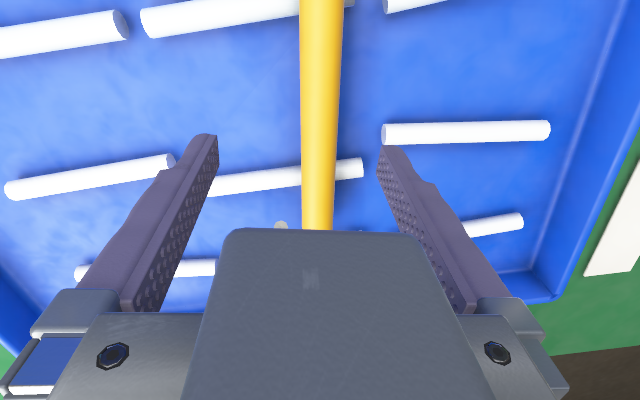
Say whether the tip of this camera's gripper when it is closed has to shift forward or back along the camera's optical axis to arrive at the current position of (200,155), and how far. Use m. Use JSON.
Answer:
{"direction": "back", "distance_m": 0.029}

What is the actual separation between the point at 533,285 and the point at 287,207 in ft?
0.962

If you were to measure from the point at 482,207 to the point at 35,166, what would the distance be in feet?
1.374

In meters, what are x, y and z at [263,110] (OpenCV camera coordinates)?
(-0.046, -0.073, 0.267)

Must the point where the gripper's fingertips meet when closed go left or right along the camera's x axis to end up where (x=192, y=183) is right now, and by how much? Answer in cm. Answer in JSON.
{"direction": "left", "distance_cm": 3.7}

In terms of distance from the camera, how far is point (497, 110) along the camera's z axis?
280 millimetres

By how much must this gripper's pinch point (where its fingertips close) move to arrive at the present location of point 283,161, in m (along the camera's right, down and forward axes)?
(-0.023, -0.012, 0.127)

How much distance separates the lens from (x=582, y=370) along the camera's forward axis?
2014mm

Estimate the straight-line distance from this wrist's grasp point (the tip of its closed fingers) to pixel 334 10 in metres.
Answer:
0.095

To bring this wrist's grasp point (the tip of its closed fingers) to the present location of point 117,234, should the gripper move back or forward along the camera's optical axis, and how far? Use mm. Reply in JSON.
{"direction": "back", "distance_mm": 74}

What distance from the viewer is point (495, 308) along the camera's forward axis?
0.081 m

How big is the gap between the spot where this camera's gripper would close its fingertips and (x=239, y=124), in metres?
0.127

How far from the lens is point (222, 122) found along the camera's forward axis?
27.1 cm

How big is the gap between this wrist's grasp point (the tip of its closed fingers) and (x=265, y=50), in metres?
0.120

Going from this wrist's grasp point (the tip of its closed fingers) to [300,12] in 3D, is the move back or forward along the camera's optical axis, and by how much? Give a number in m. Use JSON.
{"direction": "forward", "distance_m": 0.032}

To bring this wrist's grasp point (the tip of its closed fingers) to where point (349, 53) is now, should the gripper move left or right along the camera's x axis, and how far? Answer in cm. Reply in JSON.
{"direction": "right", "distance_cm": 3.2}

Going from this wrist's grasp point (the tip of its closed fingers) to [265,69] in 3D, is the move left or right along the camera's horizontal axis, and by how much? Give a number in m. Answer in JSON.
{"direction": "left", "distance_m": 0.032}

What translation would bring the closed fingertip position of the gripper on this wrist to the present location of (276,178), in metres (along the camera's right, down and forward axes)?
(-0.028, 0.004, 0.117)

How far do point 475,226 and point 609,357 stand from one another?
7.981ft

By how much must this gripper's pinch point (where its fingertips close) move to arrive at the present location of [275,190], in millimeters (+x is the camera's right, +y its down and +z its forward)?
(-32, 14, 143)
